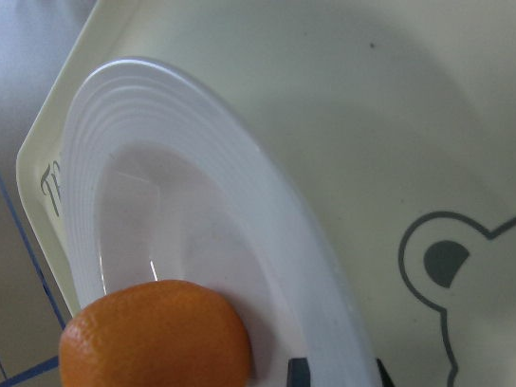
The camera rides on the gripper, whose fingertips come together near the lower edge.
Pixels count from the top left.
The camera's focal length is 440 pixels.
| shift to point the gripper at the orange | 6.6 centimetres to the left and 1.0 centimetres up |
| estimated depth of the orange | 16.2 centimetres |
